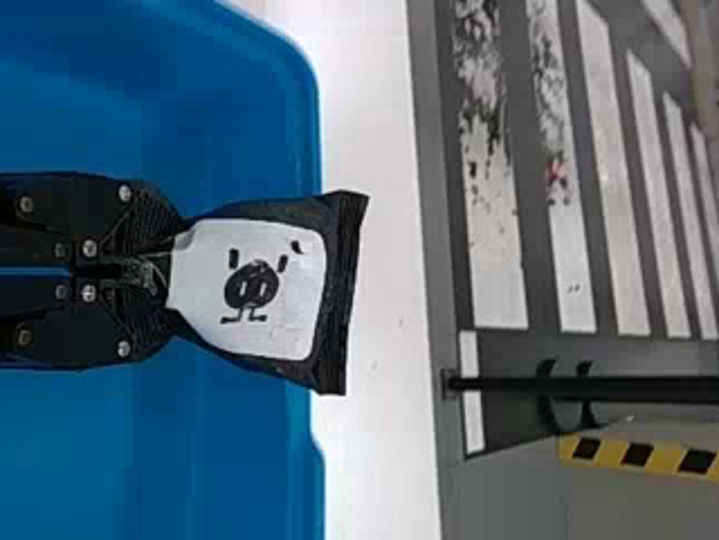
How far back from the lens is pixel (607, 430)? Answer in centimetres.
The depth is 221.0 centimetres.
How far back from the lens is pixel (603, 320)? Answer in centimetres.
The depth is 267.4 centimetres.
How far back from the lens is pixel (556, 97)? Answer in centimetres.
The depth is 273.5 centimetres.
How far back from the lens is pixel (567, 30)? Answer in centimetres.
The depth is 302.7 centimetres.
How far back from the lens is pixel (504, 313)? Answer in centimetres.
The depth is 197.1 centimetres.
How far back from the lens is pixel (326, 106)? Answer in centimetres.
The depth is 36.7 centimetres.
